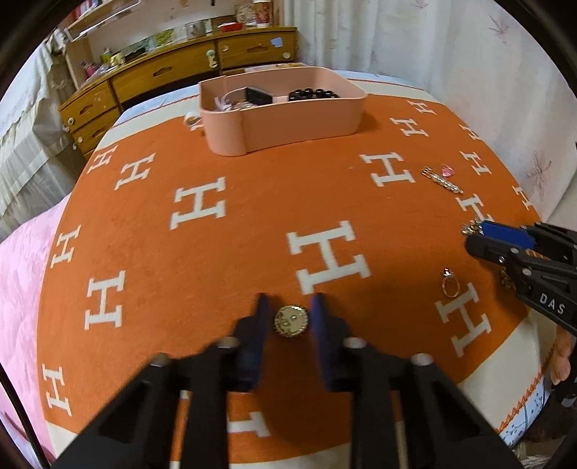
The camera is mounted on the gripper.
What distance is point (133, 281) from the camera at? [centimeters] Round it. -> That's 13 centimeters.
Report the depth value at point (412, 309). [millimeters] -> 123 millimeters from the camera.
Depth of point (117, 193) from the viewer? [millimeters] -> It's 184 millimeters away.
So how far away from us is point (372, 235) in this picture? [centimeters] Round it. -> Depth: 15 centimeters.
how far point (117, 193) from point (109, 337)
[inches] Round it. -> approx 6 inches
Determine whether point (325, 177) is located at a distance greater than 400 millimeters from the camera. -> No.
